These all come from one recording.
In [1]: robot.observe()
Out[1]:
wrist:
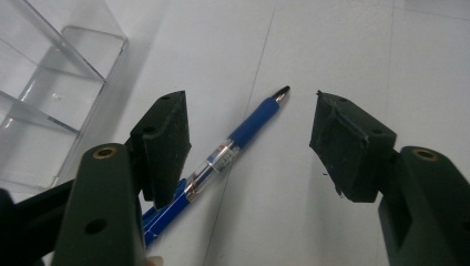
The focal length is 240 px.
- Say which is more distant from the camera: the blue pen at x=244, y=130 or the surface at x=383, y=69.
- the surface at x=383, y=69
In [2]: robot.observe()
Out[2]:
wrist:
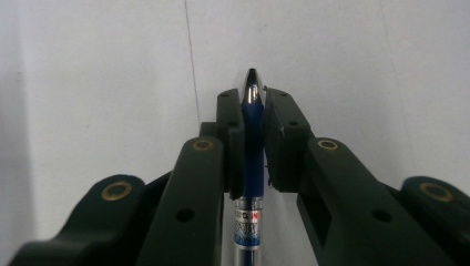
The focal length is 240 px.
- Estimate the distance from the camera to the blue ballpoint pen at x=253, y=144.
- approximately 0.10 metres
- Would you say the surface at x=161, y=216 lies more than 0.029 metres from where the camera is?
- yes
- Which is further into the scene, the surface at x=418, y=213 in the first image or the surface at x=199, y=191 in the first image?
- the surface at x=199, y=191 in the first image
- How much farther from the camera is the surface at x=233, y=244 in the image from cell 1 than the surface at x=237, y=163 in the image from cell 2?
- 0.05 metres
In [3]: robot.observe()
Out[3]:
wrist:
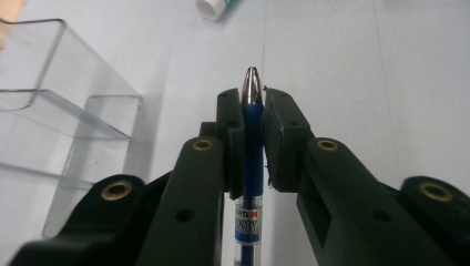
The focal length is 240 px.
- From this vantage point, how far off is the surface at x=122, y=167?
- approximately 0.19 metres
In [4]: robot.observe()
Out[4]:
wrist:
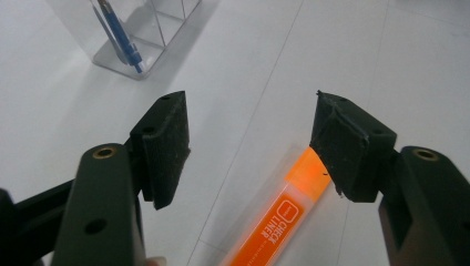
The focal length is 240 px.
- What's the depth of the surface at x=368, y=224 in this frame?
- approximately 0.17 metres
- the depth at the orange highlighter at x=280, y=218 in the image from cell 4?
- approximately 0.16 metres
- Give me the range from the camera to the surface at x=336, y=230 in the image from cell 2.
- approximately 0.06 metres
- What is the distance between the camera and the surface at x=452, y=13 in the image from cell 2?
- approximately 0.11 metres
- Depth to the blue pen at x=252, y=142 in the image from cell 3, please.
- approximately 0.10 metres
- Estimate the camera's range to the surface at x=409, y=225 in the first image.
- approximately 0.07 metres
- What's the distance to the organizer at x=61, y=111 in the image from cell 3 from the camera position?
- approximately 0.13 metres
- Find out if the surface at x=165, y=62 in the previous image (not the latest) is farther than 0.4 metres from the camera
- no
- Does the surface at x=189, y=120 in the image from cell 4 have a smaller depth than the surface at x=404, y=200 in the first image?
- no
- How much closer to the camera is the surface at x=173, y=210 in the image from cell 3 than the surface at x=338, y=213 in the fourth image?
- 0.12 metres
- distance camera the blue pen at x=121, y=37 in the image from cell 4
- approximately 0.18 metres
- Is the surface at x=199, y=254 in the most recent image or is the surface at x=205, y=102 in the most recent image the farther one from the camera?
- the surface at x=205, y=102 in the most recent image
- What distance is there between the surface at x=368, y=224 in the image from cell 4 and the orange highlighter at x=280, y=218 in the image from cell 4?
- approximately 0.07 metres
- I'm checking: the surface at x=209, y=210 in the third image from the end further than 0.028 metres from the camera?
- yes
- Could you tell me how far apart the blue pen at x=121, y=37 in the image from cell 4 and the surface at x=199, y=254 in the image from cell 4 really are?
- approximately 0.17 metres
